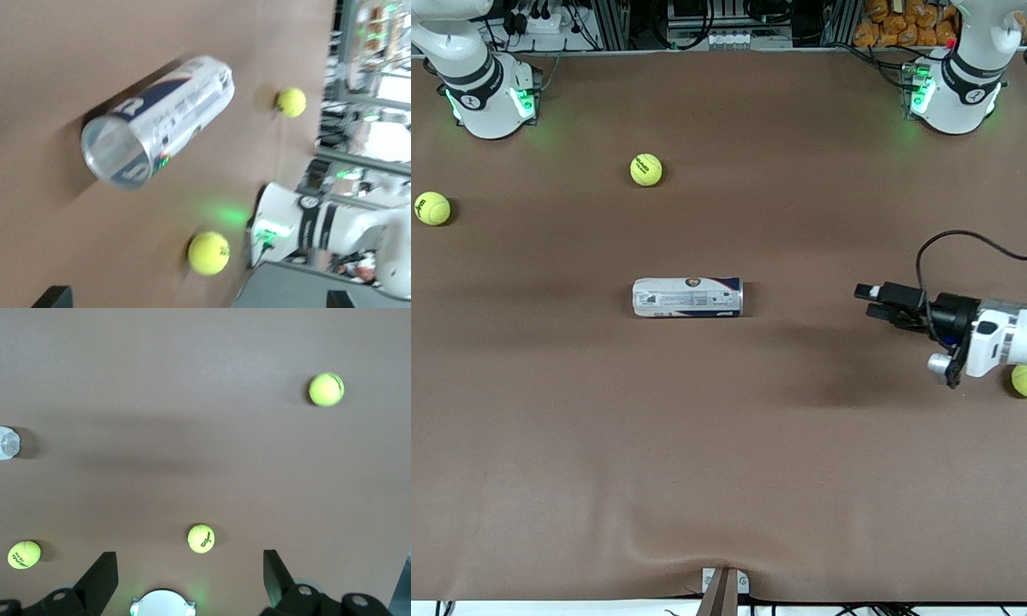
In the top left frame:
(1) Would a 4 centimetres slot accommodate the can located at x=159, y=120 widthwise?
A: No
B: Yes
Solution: A
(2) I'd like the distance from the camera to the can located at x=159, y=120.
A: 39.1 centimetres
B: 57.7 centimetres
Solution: A
